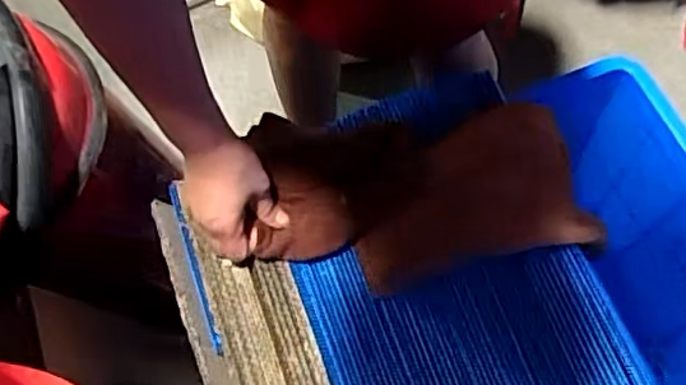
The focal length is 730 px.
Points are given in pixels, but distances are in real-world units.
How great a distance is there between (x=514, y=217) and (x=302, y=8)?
0.324 meters

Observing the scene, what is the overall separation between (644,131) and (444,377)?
468 millimetres

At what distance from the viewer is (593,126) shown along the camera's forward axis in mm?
980

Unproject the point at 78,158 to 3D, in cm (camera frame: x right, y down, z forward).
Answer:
(-23.4, -3.0, 64.6)

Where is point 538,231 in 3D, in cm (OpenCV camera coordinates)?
(18.6, 3.7, 69.3)

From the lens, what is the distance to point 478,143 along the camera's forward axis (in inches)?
28.72

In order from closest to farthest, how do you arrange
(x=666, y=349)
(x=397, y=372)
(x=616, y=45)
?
(x=397, y=372)
(x=666, y=349)
(x=616, y=45)

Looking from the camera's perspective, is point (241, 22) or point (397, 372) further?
point (241, 22)

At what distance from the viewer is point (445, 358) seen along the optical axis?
62.7cm

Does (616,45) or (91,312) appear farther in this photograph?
(616,45)

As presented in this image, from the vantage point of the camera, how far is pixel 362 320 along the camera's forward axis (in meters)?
0.641

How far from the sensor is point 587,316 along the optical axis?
0.654 metres

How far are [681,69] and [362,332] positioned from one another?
0.962 m

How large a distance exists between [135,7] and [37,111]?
0.151 metres

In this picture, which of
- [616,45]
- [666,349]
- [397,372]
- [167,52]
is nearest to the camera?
[167,52]

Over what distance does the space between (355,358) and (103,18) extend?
340mm

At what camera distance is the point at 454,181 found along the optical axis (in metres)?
0.707

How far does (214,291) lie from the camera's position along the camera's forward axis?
2.162 feet

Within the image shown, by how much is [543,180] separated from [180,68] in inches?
14.47

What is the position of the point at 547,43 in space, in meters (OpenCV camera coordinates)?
(0.386, -0.280, 1.378)

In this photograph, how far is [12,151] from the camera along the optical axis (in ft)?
1.915

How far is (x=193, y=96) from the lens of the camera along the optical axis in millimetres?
579
